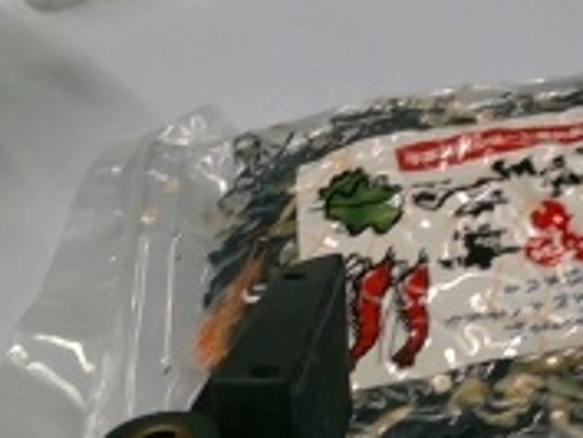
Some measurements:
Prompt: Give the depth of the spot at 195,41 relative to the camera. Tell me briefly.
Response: Approximately 36.2 centimeters.

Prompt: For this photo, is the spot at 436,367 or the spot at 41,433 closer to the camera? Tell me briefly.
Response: Going with the spot at 436,367.

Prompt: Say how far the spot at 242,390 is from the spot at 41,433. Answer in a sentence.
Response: It's about 15.6 centimeters.

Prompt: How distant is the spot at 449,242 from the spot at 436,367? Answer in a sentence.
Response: I get 4.3 centimeters.

